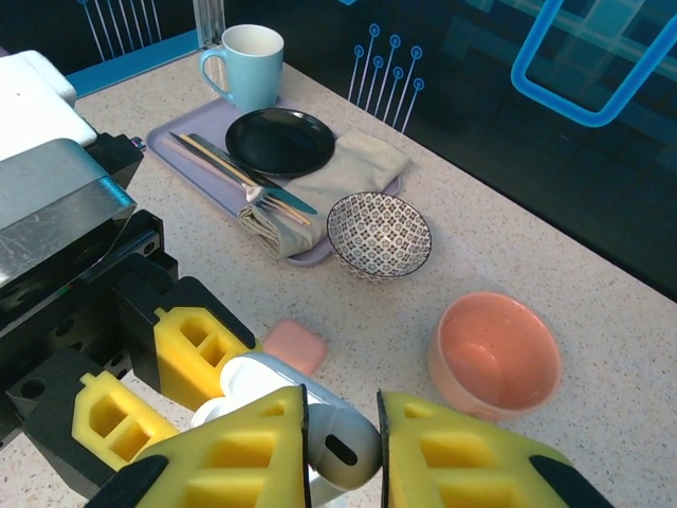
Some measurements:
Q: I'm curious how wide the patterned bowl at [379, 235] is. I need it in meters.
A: 0.106 m
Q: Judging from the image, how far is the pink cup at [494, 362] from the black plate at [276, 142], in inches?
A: 15.6 in
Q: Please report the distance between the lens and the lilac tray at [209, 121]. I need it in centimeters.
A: 60.4 cm
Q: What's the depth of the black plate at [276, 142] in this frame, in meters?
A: 0.577 m
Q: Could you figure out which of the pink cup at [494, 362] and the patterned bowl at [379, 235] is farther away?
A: The patterned bowl
